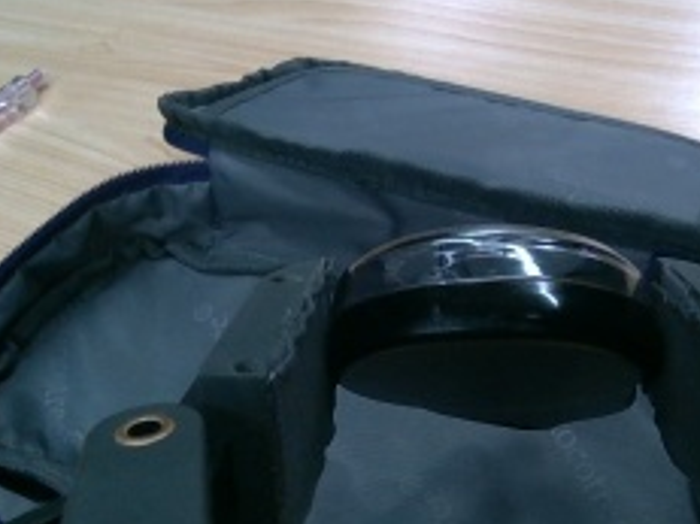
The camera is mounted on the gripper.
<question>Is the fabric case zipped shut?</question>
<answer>No, the case is open, with its lid folded back.</answer>
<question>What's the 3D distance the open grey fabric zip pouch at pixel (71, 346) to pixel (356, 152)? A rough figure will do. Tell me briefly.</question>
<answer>I get 11 cm.</answer>
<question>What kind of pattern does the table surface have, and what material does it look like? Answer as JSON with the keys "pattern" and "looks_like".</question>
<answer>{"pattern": "grain lines", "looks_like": "light wood"}</answer>
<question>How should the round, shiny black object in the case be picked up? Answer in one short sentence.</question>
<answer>Grip it gently by its sides and lift it straight out, taking care not to scratch its glossy surface.</answer>
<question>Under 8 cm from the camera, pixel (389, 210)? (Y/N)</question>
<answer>N</answer>
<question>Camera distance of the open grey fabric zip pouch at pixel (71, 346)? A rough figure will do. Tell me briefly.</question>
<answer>The open grey fabric zip pouch at pixel (71, 346) sits about 22 cm away.</answer>
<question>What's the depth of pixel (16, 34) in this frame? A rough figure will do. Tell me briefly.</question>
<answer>Roughly 39 cm from the viewpoint.</answer>
